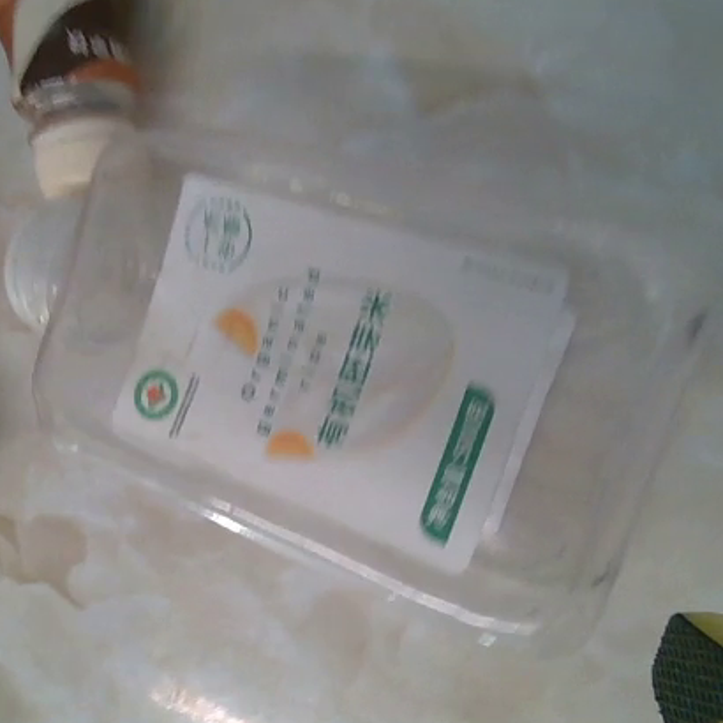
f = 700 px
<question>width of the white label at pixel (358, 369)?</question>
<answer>6.0 centimeters or so.</answer>
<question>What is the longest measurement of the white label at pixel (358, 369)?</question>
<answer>About 8.7 centimeters.</answer>
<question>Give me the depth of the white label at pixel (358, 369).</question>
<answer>Roughly 14.0 centimeters from the viewpoint.</answer>
